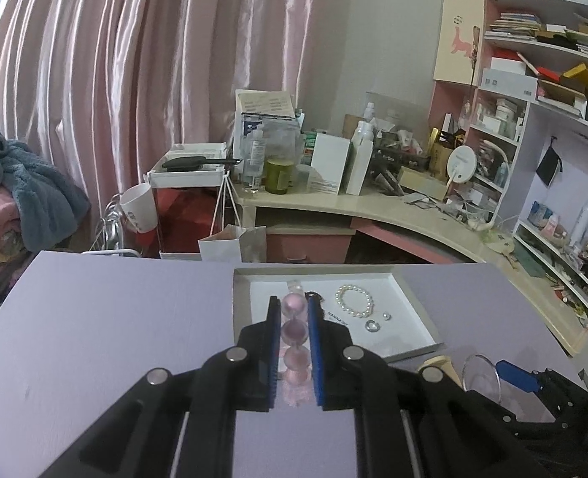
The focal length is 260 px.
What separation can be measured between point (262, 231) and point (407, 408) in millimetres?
706

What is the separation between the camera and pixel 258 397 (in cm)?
6.4

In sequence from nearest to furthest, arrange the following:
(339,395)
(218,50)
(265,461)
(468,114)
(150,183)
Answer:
1. (339,395)
2. (265,461)
3. (150,183)
4. (218,50)
5. (468,114)

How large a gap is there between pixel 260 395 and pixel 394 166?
1127 mm

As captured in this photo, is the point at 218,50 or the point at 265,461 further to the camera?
the point at 218,50

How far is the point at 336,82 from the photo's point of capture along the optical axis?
955 mm

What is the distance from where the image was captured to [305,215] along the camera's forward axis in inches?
34.08

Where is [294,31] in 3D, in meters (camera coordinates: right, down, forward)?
(0.000, -0.789, 0.753)

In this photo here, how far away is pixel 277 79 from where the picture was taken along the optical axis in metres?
0.903

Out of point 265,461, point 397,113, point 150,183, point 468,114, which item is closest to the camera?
point 265,461

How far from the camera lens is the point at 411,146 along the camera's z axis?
1.054 meters

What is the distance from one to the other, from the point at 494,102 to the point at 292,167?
96.3 centimetres

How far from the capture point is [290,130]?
74.9cm

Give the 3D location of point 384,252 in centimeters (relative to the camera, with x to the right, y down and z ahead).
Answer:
(42.3, 6.4, 115.4)

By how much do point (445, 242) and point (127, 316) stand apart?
84.3cm

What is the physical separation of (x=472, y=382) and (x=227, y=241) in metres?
0.629

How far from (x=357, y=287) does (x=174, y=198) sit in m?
0.599

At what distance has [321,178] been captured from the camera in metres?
0.834

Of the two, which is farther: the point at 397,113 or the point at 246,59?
the point at 397,113

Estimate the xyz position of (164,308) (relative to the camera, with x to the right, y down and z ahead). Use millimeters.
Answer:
(-194, 104, 344)

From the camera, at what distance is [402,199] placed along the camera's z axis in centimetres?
93.8

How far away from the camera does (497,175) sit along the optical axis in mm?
776

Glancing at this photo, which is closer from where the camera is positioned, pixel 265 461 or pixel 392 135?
pixel 265 461
